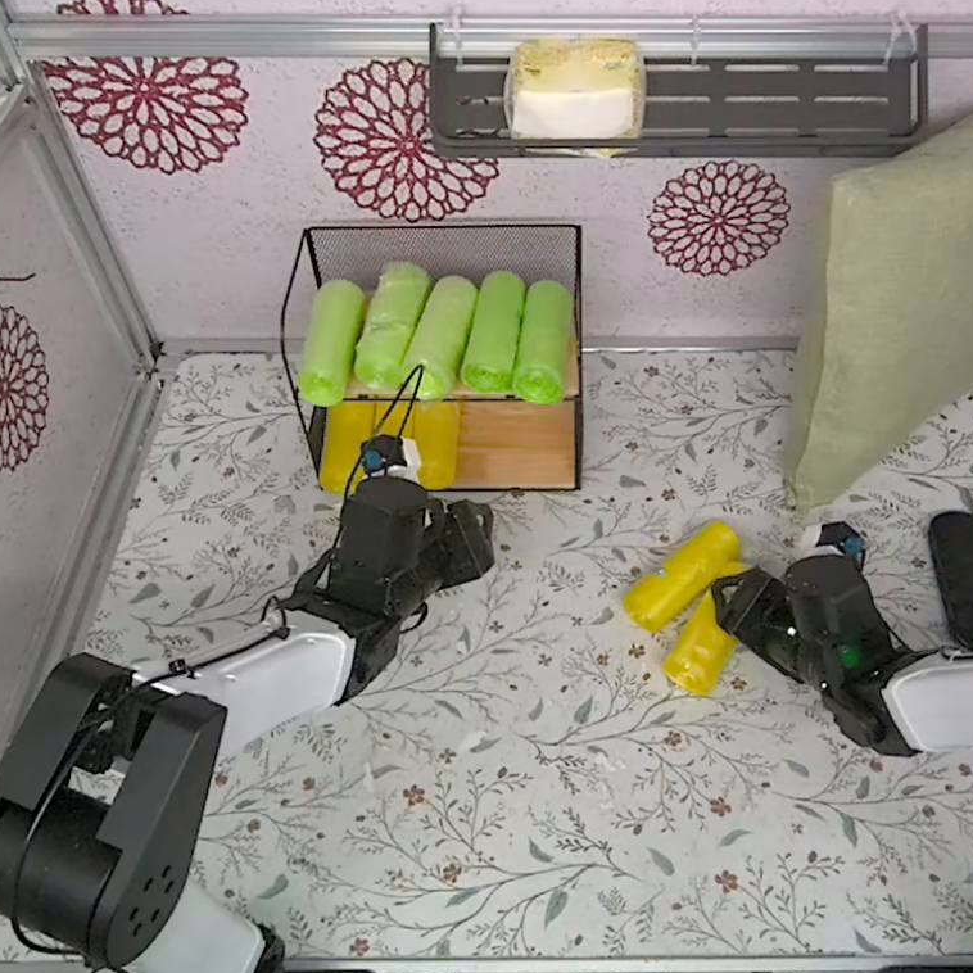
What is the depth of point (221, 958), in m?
0.61
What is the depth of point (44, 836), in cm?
45.6
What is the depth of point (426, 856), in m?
0.84
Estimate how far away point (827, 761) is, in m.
0.90
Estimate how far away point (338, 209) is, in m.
1.13
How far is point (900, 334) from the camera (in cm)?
90.5
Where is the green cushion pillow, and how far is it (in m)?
(932, 258), 0.862 m
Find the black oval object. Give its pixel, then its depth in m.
(972, 574), 0.998 m
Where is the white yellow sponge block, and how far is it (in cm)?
(565, 91), 92.6 cm
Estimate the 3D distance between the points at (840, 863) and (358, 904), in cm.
41.8
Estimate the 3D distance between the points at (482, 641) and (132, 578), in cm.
38.5
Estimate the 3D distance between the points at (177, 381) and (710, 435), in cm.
66.9
